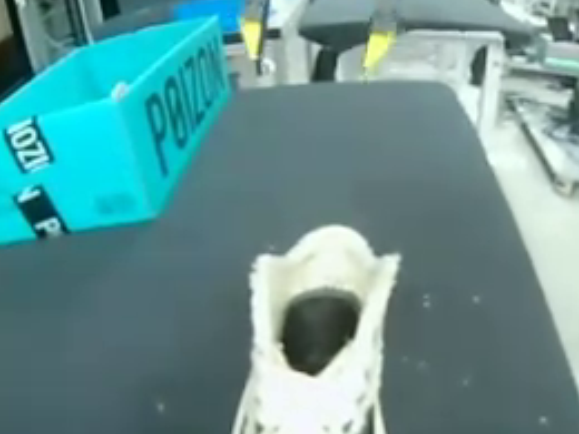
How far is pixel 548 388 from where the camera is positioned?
29.6 centimetres

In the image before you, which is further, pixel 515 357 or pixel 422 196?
pixel 422 196

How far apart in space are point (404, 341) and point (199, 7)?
152.9 centimetres

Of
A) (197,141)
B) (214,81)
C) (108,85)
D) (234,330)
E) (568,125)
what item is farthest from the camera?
(568,125)

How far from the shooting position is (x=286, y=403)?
0.762 feet

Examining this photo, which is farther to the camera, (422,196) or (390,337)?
(422,196)

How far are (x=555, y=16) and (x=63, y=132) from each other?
3.836 metres

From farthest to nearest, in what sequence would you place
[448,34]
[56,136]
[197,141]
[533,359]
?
1. [448,34]
2. [197,141]
3. [56,136]
4. [533,359]

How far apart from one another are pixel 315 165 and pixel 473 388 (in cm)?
35.2

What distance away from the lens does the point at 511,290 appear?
384 millimetres

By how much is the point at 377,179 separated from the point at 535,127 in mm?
1955

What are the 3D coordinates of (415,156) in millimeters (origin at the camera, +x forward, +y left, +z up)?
(590, -158, 81)

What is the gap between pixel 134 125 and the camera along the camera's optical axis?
1.603 ft

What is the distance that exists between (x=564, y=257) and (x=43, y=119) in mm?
1580

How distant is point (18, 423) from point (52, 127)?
29.7 cm

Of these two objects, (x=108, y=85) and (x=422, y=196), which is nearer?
(x=422, y=196)

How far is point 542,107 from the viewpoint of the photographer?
2316 mm

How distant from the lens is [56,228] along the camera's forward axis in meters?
0.538

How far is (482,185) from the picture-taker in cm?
52.7

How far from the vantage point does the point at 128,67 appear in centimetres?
81.1

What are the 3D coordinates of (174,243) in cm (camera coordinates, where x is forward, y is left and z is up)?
(48.8, 12.1, -2.4)

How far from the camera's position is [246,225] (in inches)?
19.59

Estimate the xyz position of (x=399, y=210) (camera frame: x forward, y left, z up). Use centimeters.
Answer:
(49.3, -11.6, 0.9)
